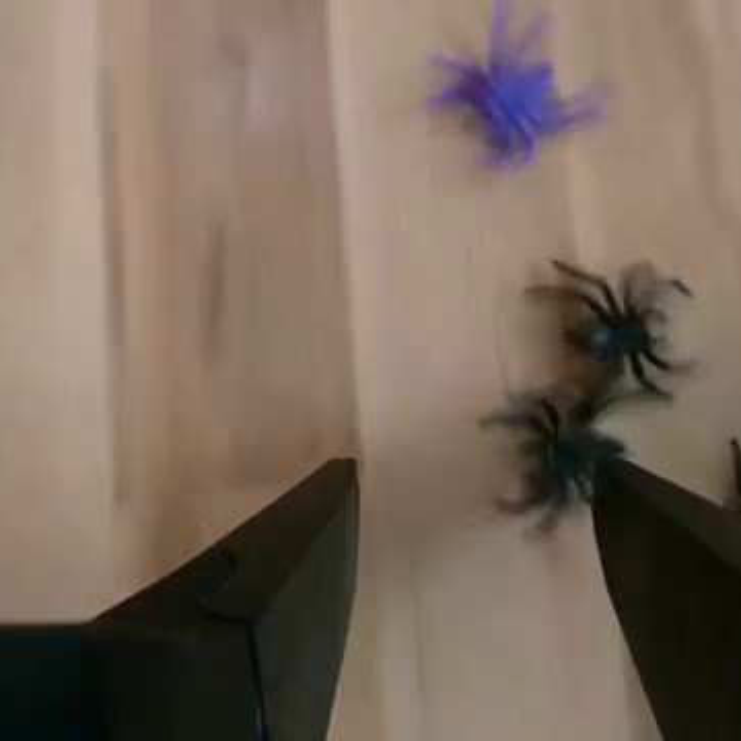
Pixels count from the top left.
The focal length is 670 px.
[request] Align with the black spider at (612, 338): left or right? Tell me briefly.
[reply] Right!
[request] The purple spider at (507, 93) — how far ahead of the fingertips along the approach axis? (Unit: centimetres) No need to be exact. Tell me briefly.
[reply] 5 cm.
[request] Are you pointing at the purple spider at (507, 93) closely enough that the miss is under 3 cm?
[reply] no
[request] Teleop question: on the wrist feed, do I drive up or down to aim at the black spider at (612, 338)? Tell me briefly.
[reply] Move up in the image.
